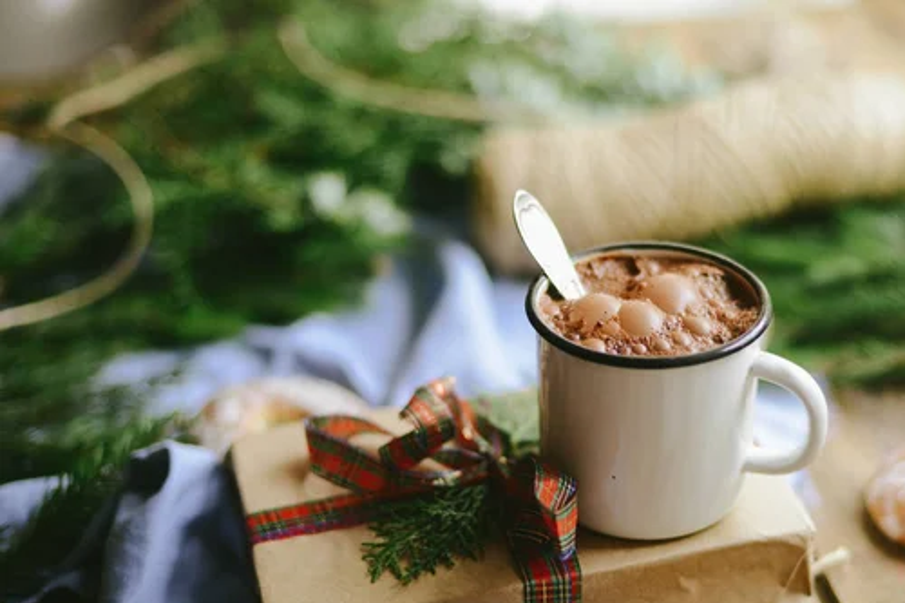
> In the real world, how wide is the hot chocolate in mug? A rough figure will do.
0.10 m
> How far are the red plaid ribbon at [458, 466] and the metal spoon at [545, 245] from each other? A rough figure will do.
0.09 m
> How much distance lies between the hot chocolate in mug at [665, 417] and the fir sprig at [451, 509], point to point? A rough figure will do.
0.09 m
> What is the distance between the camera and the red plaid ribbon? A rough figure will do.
0.62 m
